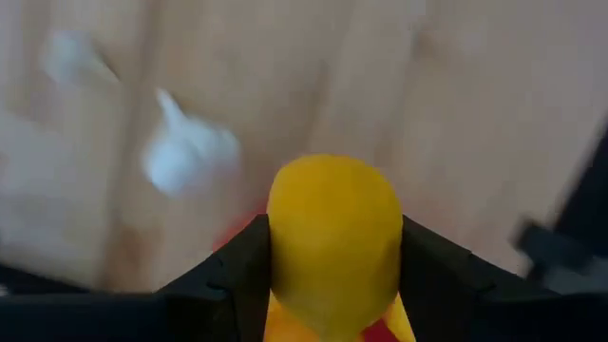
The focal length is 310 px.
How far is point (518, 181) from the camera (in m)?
0.234
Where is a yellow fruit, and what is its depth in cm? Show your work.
Position in the image: (334, 208)
Edges: (272, 248), (399, 248)
Span in pixels = 399 - 272 = 127 px
Real span: about 3.6 cm
Distance from the camera = focal length * real span / span in pixels = 310 * 3.6 / 127 = 8.8 cm
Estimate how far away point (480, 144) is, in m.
0.228
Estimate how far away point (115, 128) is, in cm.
23.1
